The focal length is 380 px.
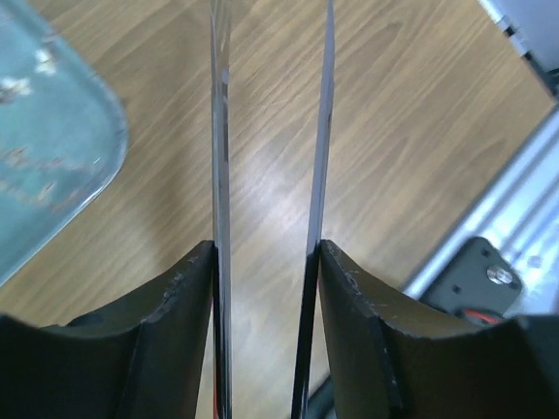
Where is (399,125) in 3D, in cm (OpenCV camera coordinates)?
(9.5, -6.7, 30.3)

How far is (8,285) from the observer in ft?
0.770

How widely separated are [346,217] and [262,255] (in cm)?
7.1

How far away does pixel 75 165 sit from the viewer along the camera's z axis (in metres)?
0.240

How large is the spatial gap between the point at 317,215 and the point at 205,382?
0.477 ft

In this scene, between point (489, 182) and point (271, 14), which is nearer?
point (271, 14)

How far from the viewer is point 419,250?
31.0cm

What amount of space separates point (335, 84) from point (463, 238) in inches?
6.44

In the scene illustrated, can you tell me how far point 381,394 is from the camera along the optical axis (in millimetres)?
66

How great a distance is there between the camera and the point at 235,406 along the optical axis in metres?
0.274

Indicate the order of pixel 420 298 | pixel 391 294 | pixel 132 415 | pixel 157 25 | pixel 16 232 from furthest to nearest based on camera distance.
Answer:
pixel 420 298 → pixel 157 25 → pixel 16 232 → pixel 391 294 → pixel 132 415

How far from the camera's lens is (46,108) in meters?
0.234

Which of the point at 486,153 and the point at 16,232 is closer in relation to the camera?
the point at 16,232

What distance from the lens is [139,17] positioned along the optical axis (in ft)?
0.821

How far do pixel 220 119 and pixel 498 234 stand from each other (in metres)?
0.250

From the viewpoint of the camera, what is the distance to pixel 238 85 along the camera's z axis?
0.269 m

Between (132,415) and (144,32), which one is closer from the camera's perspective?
(132,415)

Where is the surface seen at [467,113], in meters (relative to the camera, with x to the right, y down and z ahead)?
(0.157, -0.080, 0.319)

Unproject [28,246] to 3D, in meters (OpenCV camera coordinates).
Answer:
(-0.156, 0.023, 0.231)

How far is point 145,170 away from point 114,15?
0.343 ft

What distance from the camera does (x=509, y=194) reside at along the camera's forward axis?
12.94 inches

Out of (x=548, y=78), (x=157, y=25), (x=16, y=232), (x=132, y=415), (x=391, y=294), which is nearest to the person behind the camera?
(x=132, y=415)

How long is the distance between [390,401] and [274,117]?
236 mm
